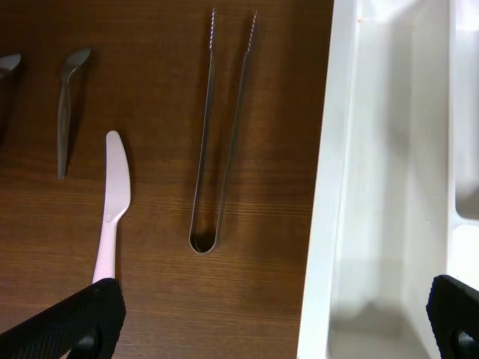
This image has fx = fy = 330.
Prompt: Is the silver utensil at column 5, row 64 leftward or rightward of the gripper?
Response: left

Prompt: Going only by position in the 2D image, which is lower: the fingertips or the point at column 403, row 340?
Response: the point at column 403, row 340

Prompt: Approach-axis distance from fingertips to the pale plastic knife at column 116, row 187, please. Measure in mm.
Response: about 175 millimeters

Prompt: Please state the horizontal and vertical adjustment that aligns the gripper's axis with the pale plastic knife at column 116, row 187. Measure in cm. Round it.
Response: left 14 centimeters and down 6 centimeters

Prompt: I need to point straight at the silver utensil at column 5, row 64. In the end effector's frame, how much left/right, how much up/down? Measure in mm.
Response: left 258 millimeters and up 38 millimeters

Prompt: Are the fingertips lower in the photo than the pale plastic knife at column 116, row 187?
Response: yes

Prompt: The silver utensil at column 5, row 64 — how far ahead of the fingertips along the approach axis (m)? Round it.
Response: about 0.25 meters

